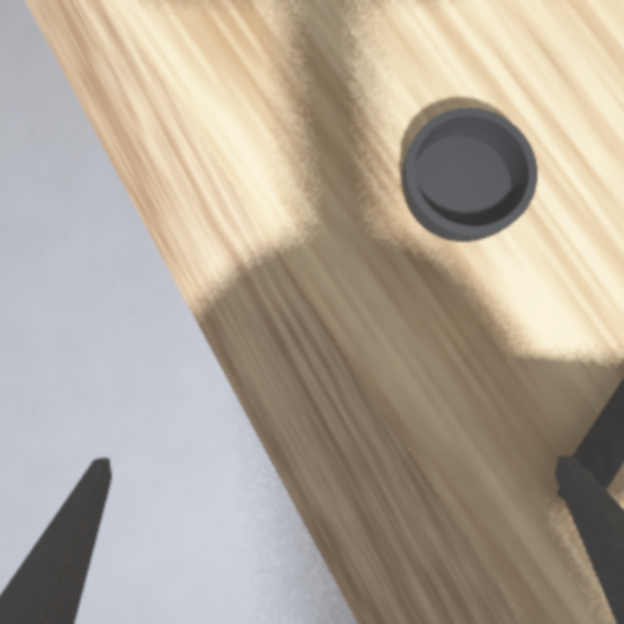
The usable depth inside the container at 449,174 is 1.0 centimetres.
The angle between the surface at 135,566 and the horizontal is 0 degrees.
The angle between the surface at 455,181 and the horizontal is 0 degrees.
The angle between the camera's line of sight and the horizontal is 81 degrees.
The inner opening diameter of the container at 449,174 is 2.7 centimetres.
